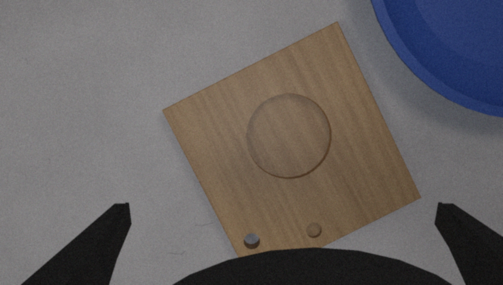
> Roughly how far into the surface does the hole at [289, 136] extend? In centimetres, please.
around 0.6 cm
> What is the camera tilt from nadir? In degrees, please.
around 5 deg
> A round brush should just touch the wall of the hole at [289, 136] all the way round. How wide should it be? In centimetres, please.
around 4.0 cm
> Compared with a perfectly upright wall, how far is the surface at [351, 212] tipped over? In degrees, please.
around 90 deg
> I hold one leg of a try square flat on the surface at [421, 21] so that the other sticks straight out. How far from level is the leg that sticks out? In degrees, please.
around 70 deg
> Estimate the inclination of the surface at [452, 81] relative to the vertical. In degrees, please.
around 53 deg
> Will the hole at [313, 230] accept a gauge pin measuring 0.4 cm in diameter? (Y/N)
Y
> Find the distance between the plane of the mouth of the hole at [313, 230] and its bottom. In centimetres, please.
around 0.4 cm
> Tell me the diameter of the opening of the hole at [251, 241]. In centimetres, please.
around 0.8 cm
